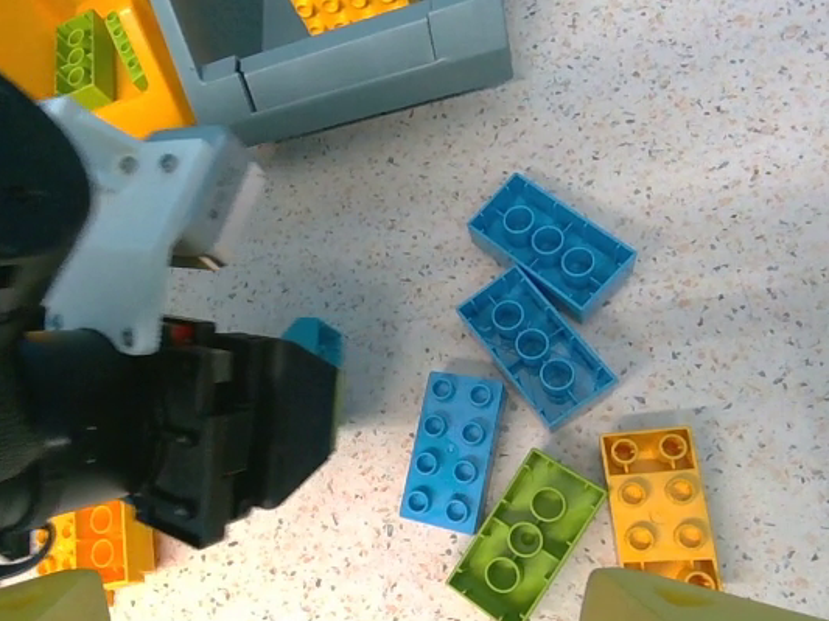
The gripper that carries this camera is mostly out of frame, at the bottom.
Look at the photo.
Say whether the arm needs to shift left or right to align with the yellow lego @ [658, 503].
Right.
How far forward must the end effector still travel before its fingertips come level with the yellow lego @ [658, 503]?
Approximately 0.108 meters.
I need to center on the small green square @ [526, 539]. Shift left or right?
Right.
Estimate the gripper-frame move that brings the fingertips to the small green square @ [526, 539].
0.072 meters to the right / 0.088 meters down / 0.113 meters forward.
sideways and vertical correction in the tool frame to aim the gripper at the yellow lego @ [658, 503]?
0.116 meters to the right / 0.067 meters down.
